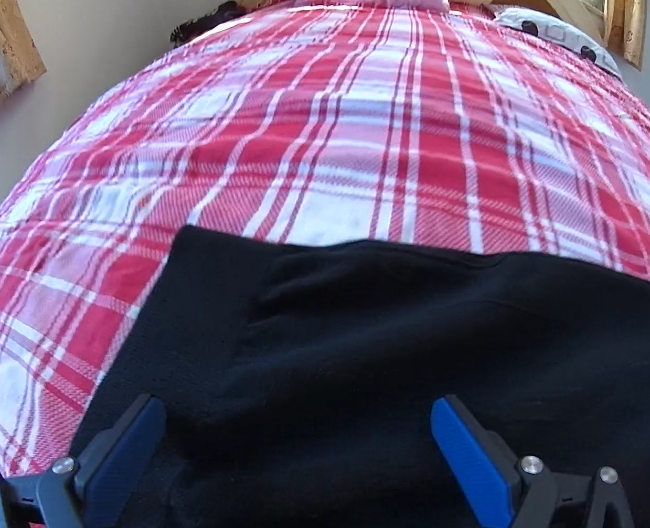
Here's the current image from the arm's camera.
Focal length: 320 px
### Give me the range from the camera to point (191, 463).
95 mm

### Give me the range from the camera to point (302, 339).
122 mm

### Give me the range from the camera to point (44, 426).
104 mm

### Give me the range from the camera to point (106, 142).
279 mm

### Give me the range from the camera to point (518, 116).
264 mm

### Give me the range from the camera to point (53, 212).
209 mm

